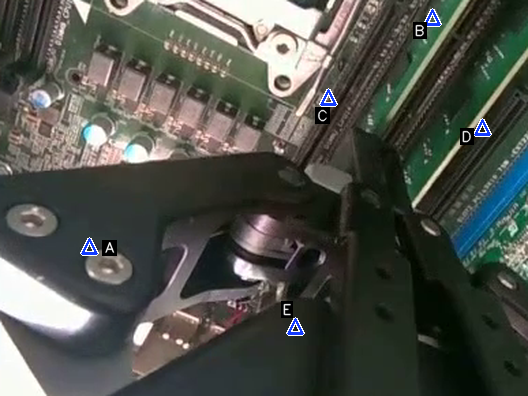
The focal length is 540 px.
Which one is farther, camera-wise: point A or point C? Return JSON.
{"value": "point C"}

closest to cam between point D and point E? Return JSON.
{"value": "point E"}

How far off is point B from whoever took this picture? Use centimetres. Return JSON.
{"value_cm": 15.4}

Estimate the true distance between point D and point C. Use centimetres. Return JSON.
{"value_cm": 5.2}

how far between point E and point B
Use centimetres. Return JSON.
{"value_cm": 11.1}

